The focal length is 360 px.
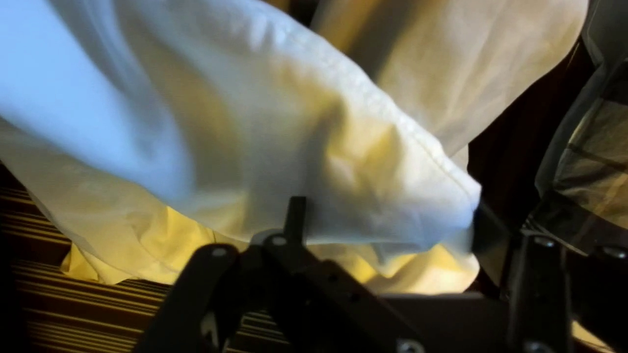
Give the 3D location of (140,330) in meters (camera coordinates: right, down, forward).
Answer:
(-0.227, 0.197, 0.463)

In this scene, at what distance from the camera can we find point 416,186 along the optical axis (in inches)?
4.96

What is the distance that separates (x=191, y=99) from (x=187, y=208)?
0.050 metres

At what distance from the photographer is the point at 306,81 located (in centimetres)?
12.3

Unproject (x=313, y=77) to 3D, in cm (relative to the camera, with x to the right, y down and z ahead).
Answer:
(-0.1, -3.4, 12.2)

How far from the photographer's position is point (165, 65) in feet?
0.438

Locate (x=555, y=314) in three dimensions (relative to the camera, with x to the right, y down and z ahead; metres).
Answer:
(0.052, 0.030, 0.079)

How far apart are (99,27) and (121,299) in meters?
0.406

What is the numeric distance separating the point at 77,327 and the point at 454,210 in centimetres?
52.8

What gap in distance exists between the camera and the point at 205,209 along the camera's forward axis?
16.2cm

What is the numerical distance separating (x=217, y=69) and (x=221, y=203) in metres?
0.060

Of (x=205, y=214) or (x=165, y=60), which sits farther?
(x=205, y=214)

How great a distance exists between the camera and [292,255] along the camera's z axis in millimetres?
111

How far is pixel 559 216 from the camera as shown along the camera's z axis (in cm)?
57.0

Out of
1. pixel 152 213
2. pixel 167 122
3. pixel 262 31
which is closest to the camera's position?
pixel 262 31

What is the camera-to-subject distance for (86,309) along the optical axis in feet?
1.488

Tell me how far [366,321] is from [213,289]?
0.141 ft

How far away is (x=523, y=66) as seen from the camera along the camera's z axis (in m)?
0.159

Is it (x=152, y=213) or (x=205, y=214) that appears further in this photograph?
(x=152, y=213)

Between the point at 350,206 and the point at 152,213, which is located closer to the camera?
the point at 350,206

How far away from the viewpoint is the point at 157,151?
0.146 m

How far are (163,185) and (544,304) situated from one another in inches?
5.48

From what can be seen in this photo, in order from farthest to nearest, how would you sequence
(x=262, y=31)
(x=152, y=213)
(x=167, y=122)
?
1. (x=152, y=213)
2. (x=167, y=122)
3. (x=262, y=31)
